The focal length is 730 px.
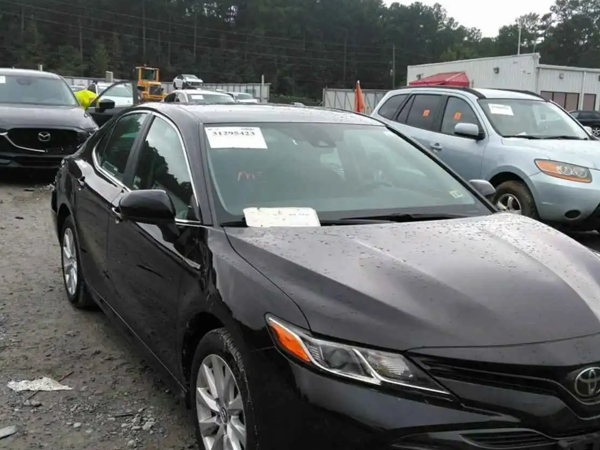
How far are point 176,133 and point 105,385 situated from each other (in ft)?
4.90

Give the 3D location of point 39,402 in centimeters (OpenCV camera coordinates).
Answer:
(-142, 96, 393)

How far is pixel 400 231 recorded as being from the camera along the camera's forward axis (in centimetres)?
329

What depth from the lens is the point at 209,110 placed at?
13.8ft

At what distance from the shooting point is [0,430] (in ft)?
11.8

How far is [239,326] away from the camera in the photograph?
2.75 metres

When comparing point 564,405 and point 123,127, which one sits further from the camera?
point 123,127

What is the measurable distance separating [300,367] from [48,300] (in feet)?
12.4

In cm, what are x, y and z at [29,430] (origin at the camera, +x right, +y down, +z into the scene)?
(-135, 103, 360)

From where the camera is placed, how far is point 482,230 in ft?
11.2

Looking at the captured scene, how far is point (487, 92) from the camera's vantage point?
30.9 ft

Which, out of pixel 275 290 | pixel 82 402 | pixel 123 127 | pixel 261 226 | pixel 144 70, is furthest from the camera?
pixel 144 70

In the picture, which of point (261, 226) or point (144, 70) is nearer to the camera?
point (261, 226)

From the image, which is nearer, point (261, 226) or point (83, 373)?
point (261, 226)

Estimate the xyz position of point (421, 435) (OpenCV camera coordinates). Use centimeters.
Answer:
(39, 67, 229)

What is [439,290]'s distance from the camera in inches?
104

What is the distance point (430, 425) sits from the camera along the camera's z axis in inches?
90.0

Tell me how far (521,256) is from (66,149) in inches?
362

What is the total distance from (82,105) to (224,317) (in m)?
10.6

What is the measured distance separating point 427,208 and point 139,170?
1.64 metres

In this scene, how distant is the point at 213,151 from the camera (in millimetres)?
3714

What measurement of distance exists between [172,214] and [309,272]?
0.95 m

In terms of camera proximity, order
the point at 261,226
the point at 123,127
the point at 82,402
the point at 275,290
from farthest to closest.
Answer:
the point at 123,127 → the point at 82,402 → the point at 261,226 → the point at 275,290
